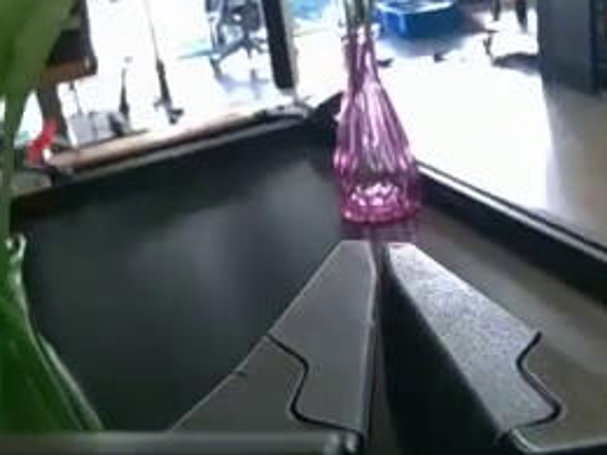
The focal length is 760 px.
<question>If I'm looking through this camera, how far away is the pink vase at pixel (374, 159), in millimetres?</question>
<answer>~580 mm</answer>
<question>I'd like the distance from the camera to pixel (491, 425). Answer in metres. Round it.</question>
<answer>~0.06 m</answer>
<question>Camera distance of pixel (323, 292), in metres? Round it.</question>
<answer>~0.09 m</answer>
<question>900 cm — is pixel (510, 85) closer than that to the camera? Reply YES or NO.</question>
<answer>YES</answer>
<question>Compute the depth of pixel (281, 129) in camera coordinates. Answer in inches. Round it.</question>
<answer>~32 in</answer>
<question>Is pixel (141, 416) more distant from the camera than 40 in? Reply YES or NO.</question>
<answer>NO</answer>
